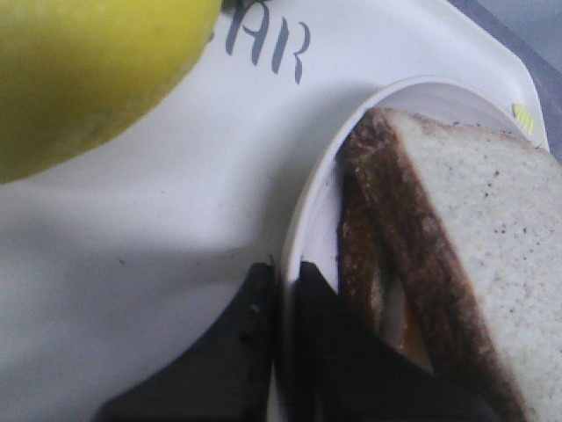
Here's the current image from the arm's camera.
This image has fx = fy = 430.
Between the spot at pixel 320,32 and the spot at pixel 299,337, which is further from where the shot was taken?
The spot at pixel 320,32
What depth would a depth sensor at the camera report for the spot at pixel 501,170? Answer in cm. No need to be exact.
16 centimeters
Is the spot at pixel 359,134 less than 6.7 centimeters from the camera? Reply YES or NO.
NO
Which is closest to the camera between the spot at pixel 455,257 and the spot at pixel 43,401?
The spot at pixel 43,401
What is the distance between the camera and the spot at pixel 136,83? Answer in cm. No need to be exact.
8 centimeters
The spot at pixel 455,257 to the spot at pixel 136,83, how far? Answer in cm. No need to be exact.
9 centimeters
